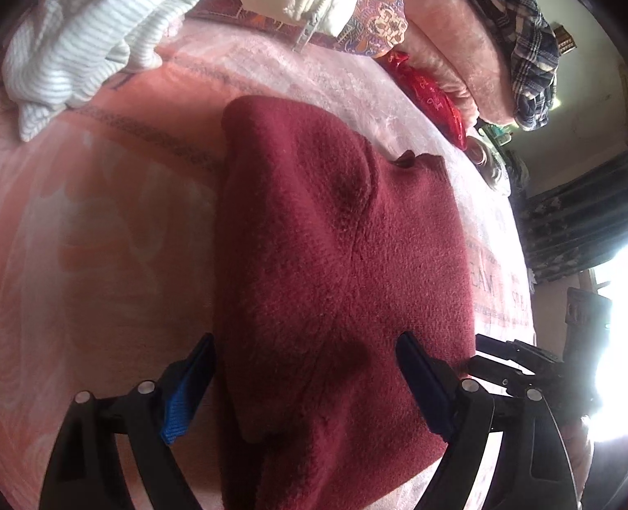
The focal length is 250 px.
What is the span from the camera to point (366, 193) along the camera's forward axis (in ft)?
0.472

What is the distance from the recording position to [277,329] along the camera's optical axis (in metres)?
0.100

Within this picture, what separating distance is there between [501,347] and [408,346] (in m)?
0.180

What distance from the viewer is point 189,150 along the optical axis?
15.5 cm

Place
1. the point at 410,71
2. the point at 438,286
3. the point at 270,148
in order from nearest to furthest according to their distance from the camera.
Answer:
1. the point at 270,148
2. the point at 438,286
3. the point at 410,71

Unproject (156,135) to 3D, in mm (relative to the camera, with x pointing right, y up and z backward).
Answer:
(-115, 90, -144)

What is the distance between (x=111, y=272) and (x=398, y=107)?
18.88 inches

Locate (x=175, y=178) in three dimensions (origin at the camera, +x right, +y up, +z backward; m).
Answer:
(-0.091, 0.052, -0.144)

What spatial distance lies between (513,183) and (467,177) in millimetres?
1755

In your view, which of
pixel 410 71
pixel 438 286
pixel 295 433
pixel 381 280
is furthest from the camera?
pixel 410 71

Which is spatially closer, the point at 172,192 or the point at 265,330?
the point at 265,330

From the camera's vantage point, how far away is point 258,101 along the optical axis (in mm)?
125

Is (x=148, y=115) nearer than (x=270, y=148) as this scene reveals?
No

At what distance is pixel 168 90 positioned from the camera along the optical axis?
15.8 centimetres

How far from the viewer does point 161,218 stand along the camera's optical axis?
5.25 inches

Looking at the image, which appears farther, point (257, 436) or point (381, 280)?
point (381, 280)

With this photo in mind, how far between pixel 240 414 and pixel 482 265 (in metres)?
0.429

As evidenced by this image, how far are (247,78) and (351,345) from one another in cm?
25.7

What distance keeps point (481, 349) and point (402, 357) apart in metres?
0.168

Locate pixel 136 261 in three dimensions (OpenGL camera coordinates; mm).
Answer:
(-102, -3, -119)

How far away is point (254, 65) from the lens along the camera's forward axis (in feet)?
0.714

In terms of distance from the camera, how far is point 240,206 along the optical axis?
4.39 inches

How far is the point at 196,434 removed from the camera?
0.341 ft
